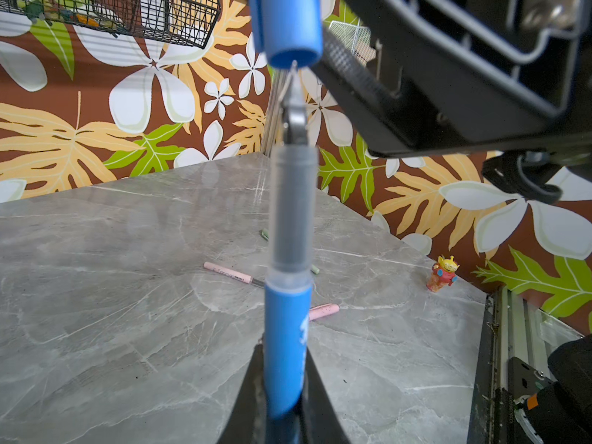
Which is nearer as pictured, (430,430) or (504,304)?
(430,430)

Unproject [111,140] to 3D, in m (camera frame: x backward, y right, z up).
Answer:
(-0.479, -0.374, 0.154)

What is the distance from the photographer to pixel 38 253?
33.7 centimetres

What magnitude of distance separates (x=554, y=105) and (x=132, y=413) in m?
0.35

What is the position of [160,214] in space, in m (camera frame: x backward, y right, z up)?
(-0.471, -0.266, 0.015)

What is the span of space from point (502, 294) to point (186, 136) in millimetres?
801

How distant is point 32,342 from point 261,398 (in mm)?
349

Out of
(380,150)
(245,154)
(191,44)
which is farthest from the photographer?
(245,154)

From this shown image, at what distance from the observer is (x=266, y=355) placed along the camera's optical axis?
0.07 m

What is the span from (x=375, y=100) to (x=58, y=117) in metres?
0.55

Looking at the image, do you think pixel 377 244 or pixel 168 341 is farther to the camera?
pixel 377 244

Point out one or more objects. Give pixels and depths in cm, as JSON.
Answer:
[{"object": "pink cap", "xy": [324, 311], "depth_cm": 39.3}, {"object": "pink pen", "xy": [233, 274], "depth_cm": 40.3}, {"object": "blue pen cap", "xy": [289, 30], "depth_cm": 5.2}]

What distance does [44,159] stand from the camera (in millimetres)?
409

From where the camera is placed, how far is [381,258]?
1.823 ft

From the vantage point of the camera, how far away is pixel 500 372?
41.1 cm

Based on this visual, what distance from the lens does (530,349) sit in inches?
18.35

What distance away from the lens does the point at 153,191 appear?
1.706 ft

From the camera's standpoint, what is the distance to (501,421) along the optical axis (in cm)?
34.6
